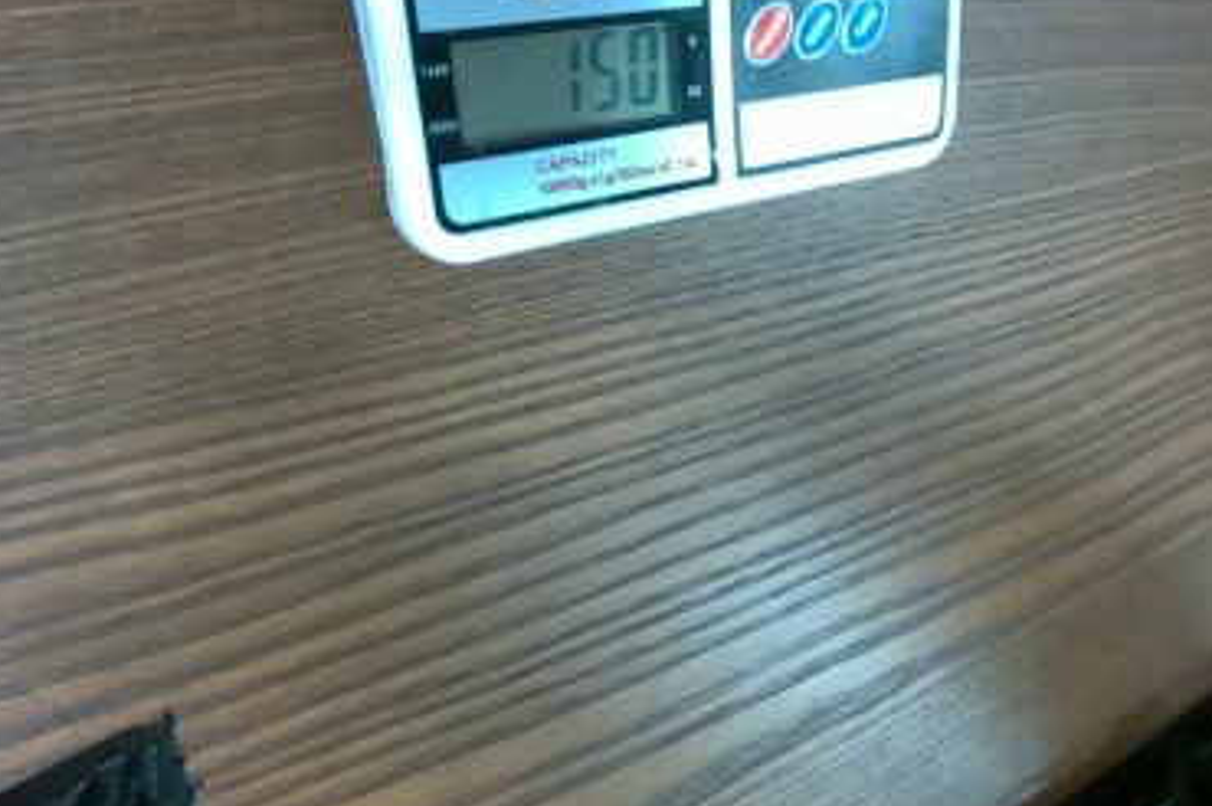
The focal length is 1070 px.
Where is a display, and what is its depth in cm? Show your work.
Pixel: (581, 80)
Edges: (558, 30), (569, 131)
Size in pixels = sqrt((569 - 558)**2 + (131 - 30)**2) = 102 px
Actual size ~ 1.9 cm
Distance = focal length * actual size / size in pixels = 1070 * 1.9 / 102 = 19.9 cm
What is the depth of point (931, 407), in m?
0.32
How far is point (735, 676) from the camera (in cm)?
29.6
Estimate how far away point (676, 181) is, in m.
0.24
